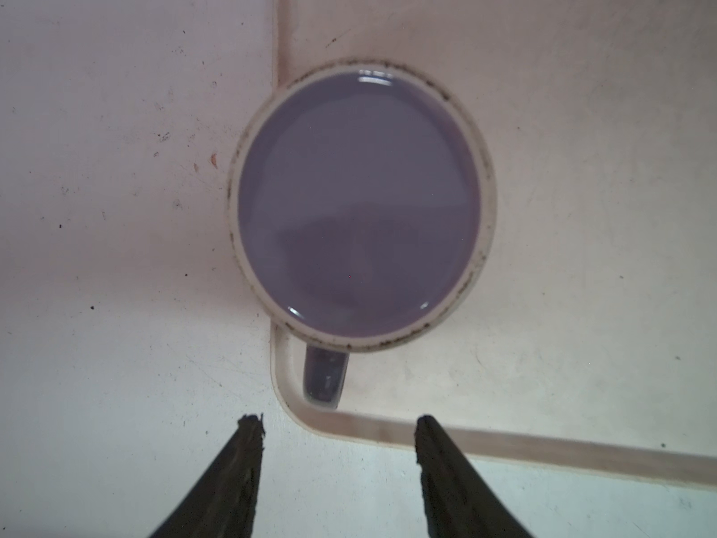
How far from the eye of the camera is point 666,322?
0.512ft

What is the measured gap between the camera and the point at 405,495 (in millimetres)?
182

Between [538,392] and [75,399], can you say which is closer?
[538,392]

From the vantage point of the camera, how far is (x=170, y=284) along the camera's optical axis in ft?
0.602

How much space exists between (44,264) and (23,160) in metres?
0.066

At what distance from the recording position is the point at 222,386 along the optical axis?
187mm

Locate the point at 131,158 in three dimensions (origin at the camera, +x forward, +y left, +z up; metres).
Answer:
(0.178, 0.143, 0.065)

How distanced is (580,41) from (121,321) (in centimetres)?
29.7

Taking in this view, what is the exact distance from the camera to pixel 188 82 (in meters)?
0.171

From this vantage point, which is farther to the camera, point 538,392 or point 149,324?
point 149,324

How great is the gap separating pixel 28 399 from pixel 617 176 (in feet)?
1.271

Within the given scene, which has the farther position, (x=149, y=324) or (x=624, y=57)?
(x=149, y=324)

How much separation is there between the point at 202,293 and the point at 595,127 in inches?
8.93

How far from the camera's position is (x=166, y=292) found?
7.26 inches

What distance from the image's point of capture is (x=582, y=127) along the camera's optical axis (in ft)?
0.497

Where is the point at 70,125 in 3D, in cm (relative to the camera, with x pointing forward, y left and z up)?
(18.1, 18.6, 8.7)

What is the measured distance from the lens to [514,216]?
158 mm
